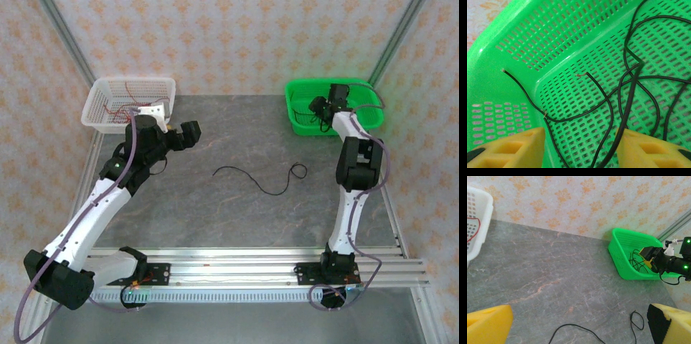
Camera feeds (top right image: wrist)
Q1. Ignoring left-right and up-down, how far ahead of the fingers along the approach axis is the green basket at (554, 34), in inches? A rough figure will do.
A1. 5 in

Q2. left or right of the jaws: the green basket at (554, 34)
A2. Left

